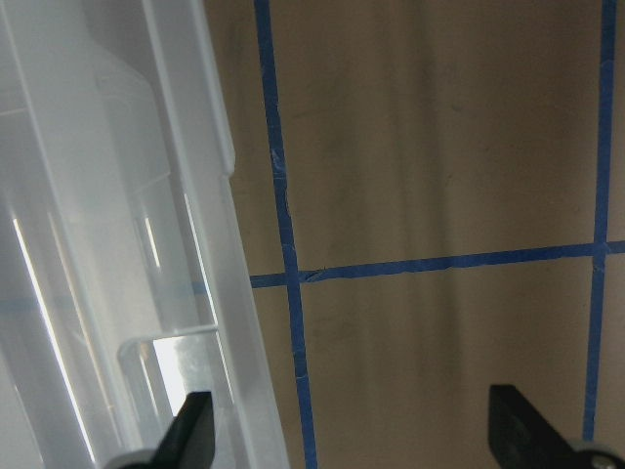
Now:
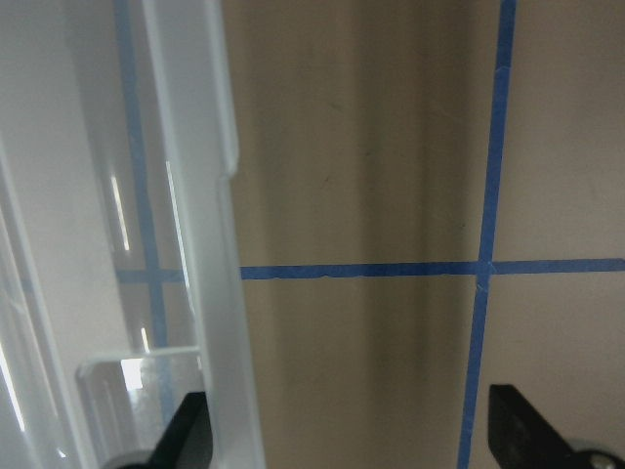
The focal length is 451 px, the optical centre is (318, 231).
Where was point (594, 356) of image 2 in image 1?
out of view
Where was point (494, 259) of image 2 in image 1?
[608, 240]
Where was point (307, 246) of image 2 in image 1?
[433, 240]
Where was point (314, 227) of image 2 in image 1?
[440, 221]
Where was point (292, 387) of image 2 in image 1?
[422, 377]
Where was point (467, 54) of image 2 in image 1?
[574, 52]
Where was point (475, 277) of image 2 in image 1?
[591, 259]
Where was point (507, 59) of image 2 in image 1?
[610, 53]
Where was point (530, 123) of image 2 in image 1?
out of view
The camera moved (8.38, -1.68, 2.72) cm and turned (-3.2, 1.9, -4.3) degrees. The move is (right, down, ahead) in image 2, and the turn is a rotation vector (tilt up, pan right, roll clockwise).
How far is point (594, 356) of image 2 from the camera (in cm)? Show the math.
In image 1: out of view, so can't triangulate
Depth by eye ≈ 35.1 cm
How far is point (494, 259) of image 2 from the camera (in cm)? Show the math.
In image 1: (608, 240)
Lens distortion: small
Corrected for the turn = (608, 240) rotated by (3.2, -1.9, 4.3) degrees = (587, 236)
Disparity in x = 587 − 494 = 93 px
Pixels from centre = 587 − 318 = 269 px
Depth = (focal length × move right − pixels from centre × move ahead) ÷ disparity = (451 × 8.38 − 269 × 2.72) ÷ 93 = (3779.38 − 731.68) ÷ 93 = 3047.7 ÷ 93 = 32.8 cm
